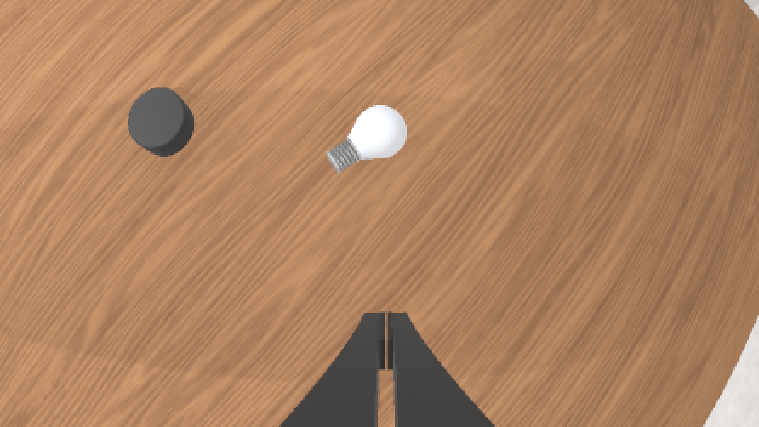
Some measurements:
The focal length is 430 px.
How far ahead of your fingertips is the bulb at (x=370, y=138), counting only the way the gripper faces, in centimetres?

Around 13.5 cm.

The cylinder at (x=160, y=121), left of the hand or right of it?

Left.

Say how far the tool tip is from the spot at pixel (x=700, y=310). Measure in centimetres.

Around 33.4 cm.

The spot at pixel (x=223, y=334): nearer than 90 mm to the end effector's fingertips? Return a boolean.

False

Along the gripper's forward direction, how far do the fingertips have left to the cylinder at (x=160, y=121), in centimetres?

Around 13.0 cm.

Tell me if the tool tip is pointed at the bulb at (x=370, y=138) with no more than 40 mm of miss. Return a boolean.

False

